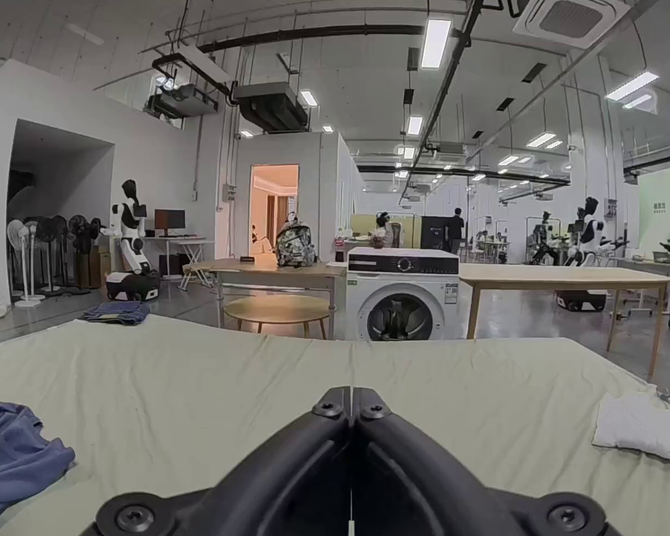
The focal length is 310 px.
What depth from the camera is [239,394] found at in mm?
694

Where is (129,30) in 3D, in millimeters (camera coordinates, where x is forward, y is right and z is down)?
(4501, -4570, -5048)

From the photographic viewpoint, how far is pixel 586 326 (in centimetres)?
284.3

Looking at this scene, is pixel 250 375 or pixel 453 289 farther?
pixel 453 289

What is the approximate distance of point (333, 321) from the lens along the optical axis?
1919 mm

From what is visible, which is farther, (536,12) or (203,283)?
(203,283)

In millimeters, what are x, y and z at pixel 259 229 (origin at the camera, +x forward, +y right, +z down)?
(7275, -1804, -898)

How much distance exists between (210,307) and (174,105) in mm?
4253

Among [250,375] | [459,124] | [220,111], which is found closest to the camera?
[250,375]

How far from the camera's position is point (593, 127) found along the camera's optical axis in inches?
182.89

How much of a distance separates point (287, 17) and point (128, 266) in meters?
5.217

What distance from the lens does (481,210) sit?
781.9cm

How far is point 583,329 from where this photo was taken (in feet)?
9.001

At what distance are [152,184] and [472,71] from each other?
7912 mm

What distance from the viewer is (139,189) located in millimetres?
4897

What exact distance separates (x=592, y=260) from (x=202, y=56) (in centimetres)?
614.0

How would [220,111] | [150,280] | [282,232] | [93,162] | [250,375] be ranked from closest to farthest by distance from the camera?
[250,375] → [282,232] → [150,280] → [93,162] → [220,111]

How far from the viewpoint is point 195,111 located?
5.634 metres

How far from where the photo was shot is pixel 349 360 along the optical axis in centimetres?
93.1

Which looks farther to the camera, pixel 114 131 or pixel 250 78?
pixel 250 78

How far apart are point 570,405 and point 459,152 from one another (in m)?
8.713

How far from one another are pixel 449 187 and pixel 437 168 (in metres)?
0.640

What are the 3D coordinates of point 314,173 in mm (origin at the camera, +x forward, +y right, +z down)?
(6534, -456, -2040)
